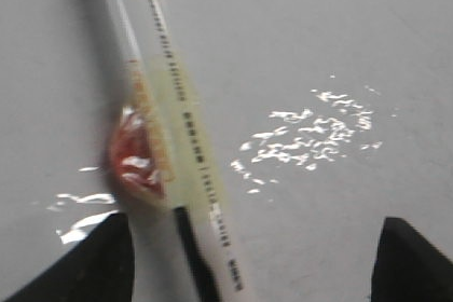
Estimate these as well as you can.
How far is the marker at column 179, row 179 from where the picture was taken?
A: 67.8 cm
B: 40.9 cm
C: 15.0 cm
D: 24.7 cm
C
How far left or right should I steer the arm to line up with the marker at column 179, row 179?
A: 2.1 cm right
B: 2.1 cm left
B
